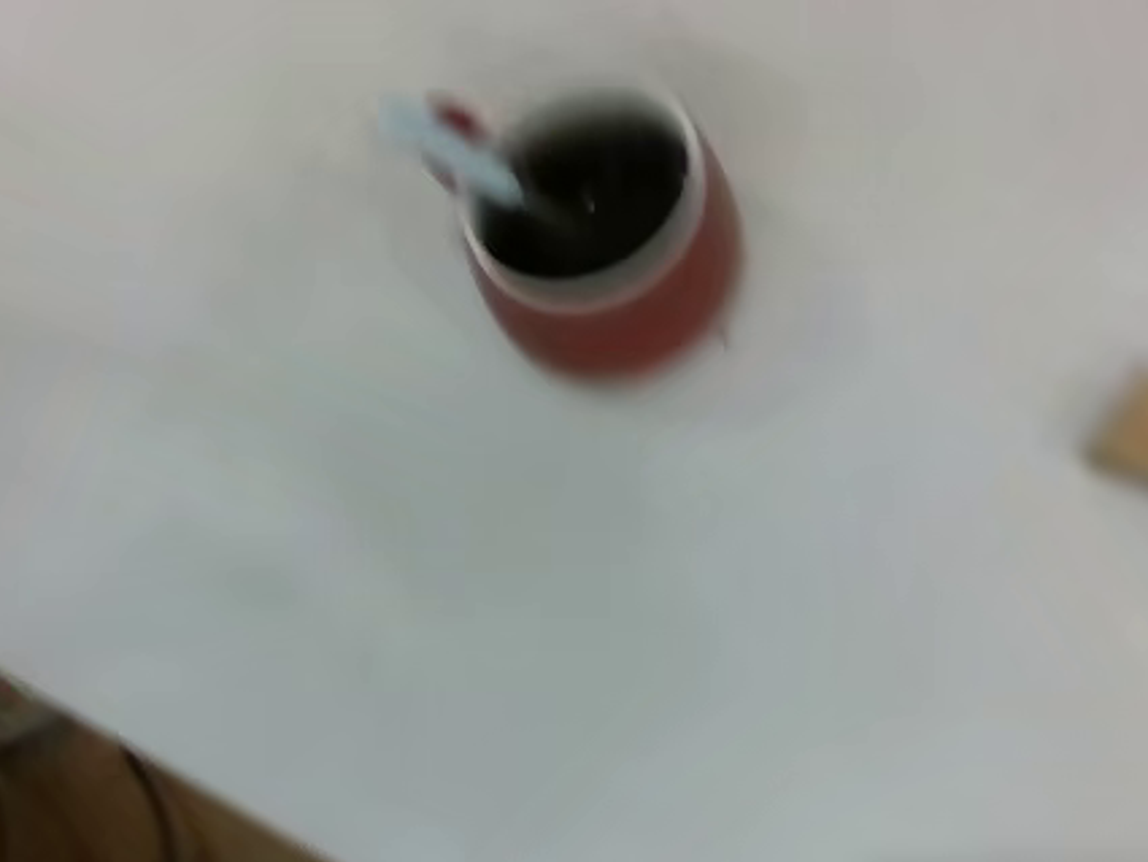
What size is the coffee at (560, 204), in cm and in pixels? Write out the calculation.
Actual size: about 7.6 cm
Opposite edges: (478, 232), (688, 162)
Size in pixels = sqrt((688 - 478)^2 + (232 - 162)^2) = 221 px
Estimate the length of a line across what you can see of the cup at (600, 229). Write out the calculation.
Actual size: about 10.1 cm
Opposite edges: (539, 106), (666, 360)
Size in pixels = sqrt((666 - 539)^2 + (360 - 106)^2) = 284 px
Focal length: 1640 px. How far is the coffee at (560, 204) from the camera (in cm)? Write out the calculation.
Distance = focal length * actual size / size in pixels = 1640 * 7.6 / 221 = 56.4 cm
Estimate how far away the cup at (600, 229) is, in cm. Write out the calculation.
Distance = focal length * actual size / size in pixels = 1640 * 10.1 / 284 = 58.3 cm
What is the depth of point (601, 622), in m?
0.622
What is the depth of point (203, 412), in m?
0.671
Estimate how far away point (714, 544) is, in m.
0.617
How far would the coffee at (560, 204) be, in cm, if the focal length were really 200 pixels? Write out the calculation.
Distance = focal length * actual size / size in pixels = 200 * 7.6 / 221 = 6.9 cm
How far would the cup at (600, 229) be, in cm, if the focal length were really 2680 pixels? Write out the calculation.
Distance = focal length * actual size / size in pixels = 2680 * 10.1 / 284 = 95.3 cm
